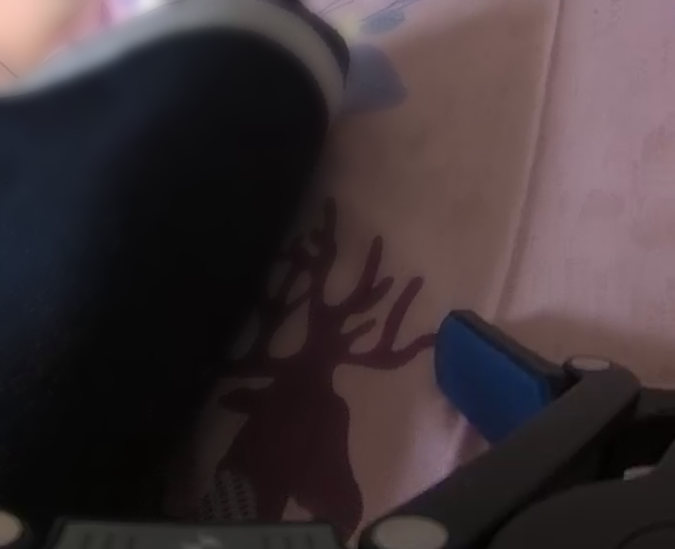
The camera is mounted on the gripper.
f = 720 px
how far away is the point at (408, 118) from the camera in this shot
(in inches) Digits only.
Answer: 8.6
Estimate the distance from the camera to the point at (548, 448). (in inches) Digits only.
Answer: 3.1
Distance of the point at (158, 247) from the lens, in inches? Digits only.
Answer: 6.1
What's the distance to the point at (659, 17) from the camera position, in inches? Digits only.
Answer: 7.2
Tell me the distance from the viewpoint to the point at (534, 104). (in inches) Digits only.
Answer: 7.6
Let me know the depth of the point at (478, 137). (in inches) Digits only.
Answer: 7.6
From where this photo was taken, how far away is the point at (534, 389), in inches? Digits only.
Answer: 4.0
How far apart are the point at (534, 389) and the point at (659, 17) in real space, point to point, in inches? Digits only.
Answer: 5.4
